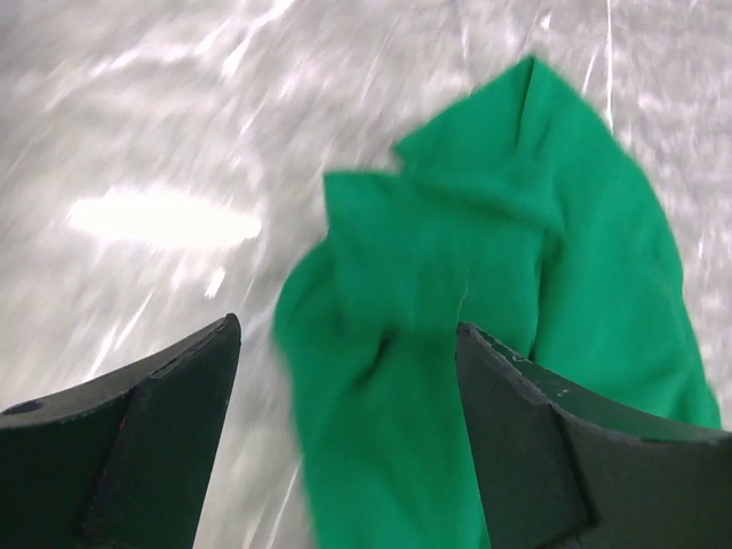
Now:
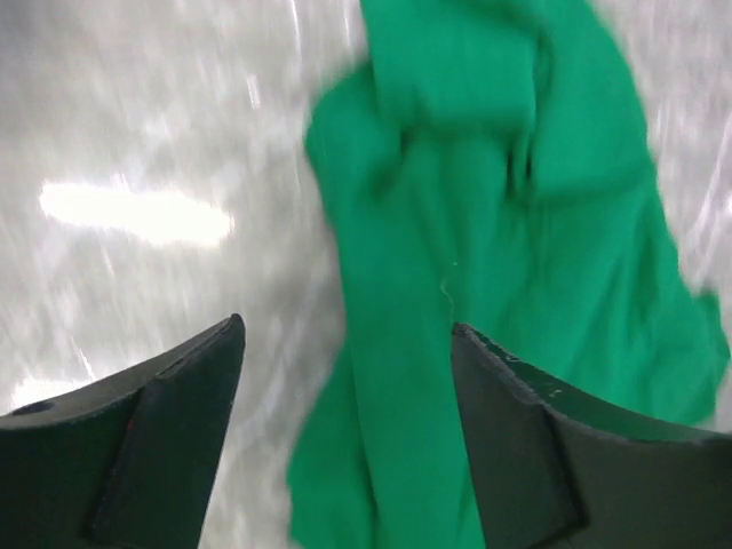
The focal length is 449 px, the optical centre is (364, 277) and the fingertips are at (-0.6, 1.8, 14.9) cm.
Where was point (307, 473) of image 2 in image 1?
out of view
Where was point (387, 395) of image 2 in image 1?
out of view
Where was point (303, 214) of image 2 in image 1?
[275, 409]
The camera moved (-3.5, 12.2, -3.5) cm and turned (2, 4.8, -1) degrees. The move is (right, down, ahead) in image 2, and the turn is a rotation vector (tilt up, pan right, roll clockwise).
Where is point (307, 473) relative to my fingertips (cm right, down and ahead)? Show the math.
In image 1: out of view, so can't triangulate
Estimated depth: about 28.3 cm
Right of the camera = (x - centre x) * depth / focal length = (307 - 364) * 28.3 / 449 = -3.6 cm
Down from the camera = (y - centre y) * depth / focal length = (473 - 277) * 28.3 / 449 = 12.4 cm
Offset = (right, down, depth) - fingertips = (-3.6, 12.4, 28.3) - (-0.6, 1.8, 14.9) = (-3.0, 10.6, 13.4) cm
Is that point where the fingertips would close? no
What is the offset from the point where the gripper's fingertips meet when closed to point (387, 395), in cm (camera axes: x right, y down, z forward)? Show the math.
In image 1: out of view, so can't triangulate
Estimated depth: about 28.2 cm
Right of the camera = (x - centre x) * depth / focal length = (387 - 364) * 28.2 / 449 = 1.4 cm
Down from the camera = (y - centre y) * depth / focal length = (395 - 277) * 28.2 / 449 = 7.4 cm
Offset = (right, down, depth) - fingertips = (1.4, 7.4, 28.2) - (-0.6, 1.8, 14.9) = (2.0, 5.6, 13.3) cm
Is that point where the fingertips would close? no
